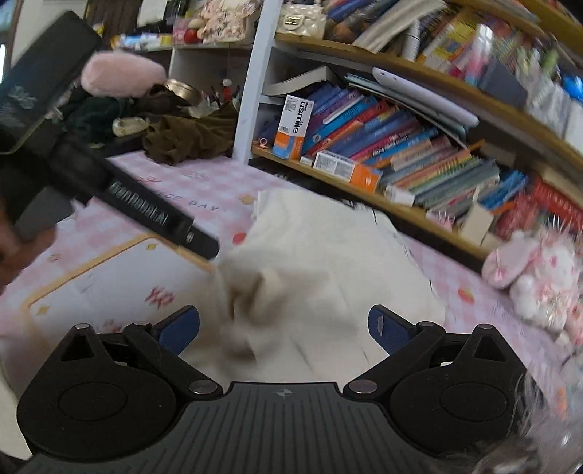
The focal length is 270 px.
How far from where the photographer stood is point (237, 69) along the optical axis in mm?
853

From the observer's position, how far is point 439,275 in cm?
40.0

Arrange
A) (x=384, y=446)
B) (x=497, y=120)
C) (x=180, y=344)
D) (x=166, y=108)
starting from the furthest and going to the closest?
(x=166, y=108)
(x=497, y=120)
(x=180, y=344)
(x=384, y=446)

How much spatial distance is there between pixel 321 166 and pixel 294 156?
0.074 meters

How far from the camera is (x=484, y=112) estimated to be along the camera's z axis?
403 millimetres

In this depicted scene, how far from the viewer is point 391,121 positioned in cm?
50.8

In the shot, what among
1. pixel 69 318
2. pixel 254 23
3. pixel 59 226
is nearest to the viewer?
pixel 69 318

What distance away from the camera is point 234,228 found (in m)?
0.384

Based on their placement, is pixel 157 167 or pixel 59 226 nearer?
pixel 59 226

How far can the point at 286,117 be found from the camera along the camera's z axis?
1.808 ft

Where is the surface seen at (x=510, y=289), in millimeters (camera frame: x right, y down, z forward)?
(425, 84, 369)

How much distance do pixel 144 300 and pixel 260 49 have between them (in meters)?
0.561

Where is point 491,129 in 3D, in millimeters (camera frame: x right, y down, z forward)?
(469, -258, 435)

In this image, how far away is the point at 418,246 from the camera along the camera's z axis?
47.1 cm

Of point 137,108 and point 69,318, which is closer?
point 69,318

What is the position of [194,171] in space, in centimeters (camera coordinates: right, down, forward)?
(-18.0, -15.2, 53.3)

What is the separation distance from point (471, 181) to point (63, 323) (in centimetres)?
69.3

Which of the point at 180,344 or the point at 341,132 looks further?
the point at 341,132

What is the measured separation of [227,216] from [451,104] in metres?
0.427

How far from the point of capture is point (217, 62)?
2.666 feet

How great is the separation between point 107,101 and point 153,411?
32.13 inches

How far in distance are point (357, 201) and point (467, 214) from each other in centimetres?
24.5

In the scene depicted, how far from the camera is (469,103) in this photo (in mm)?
409
